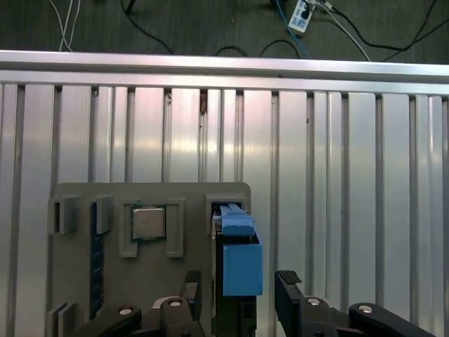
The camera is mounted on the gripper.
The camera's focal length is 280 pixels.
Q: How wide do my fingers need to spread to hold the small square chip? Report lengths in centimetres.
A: about 3.2 centimeters
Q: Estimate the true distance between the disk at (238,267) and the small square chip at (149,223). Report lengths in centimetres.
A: about 16.3 centimeters
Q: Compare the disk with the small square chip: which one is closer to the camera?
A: the disk
